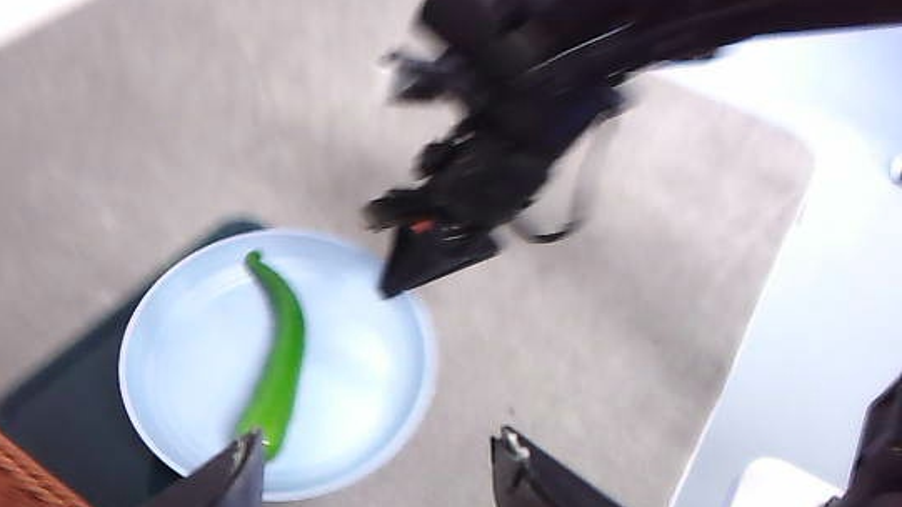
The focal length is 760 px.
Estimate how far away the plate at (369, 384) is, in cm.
57.1
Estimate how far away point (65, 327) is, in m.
0.578
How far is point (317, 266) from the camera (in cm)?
62.9
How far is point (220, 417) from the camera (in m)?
0.535
